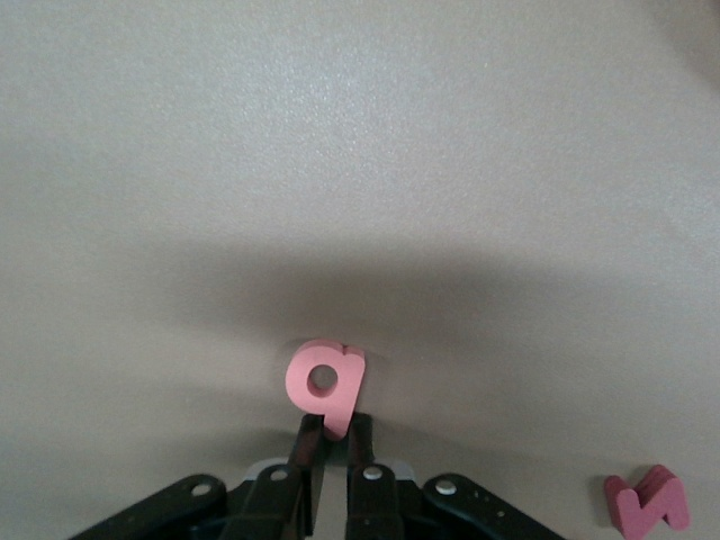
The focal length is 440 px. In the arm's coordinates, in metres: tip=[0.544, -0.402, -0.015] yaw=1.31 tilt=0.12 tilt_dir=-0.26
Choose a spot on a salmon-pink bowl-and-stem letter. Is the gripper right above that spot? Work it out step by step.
Salmon-pink bowl-and-stem letter: pixel (324, 384)
Going straight down, the gripper lands at: (336, 439)
Gap right in the image ~ -0.003 m
Gap up in the image ~ 0.026 m
Image right, in the arm's axes = (cos(yaw), sin(yaw)) = (cos(1.31), sin(1.31)) = (0.258, 0.966)
Image up, in the arm's axes = (-sin(yaw), cos(yaw)) = (-0.966, 0.258)
Move = gap right * image right + gap up * image up = -0.003 * (0.258, 0.966) + 0.026 * (-0.966, 0.258) = (-0.026, 0.004) m
Goal = tip + move = (0.544, -0.402) + (-0.026, 0.004) = (0.518, -0.398) m
Length of the move = sqrt((-0.026)**2 + 0.004**2) = 0.026 m
Lined up (within 0.02 m)? 0.026 >= 0.02, so no
